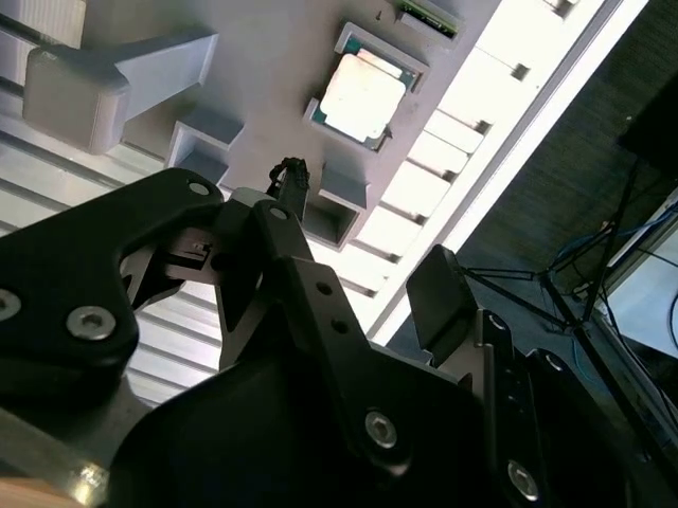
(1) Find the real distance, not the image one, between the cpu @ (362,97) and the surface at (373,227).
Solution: 0.105m.
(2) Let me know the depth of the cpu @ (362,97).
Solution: 0.255m.
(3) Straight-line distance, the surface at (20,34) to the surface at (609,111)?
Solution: 1.219m.
